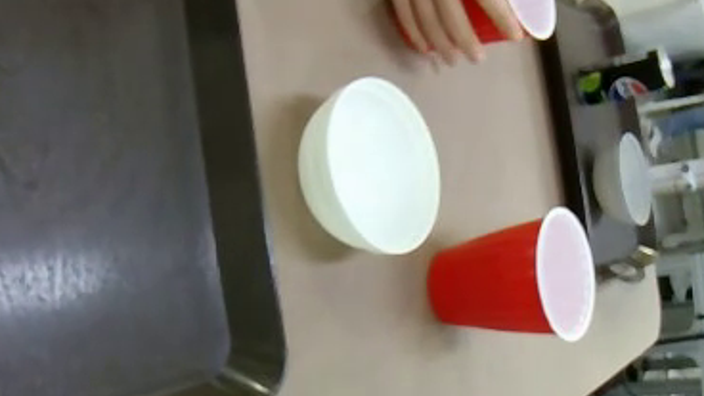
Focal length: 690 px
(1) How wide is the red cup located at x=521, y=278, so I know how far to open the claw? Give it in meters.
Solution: 0.075 meters
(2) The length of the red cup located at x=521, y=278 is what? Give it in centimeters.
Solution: 12.3 centimeters
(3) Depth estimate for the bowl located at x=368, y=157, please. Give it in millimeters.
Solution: 435 millimeters
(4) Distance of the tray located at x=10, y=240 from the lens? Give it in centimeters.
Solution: 29.2 centimeters
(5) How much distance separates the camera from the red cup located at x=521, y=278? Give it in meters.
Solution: 0.461 meters
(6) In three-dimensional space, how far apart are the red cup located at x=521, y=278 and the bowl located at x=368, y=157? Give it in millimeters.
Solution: 132 millimeters
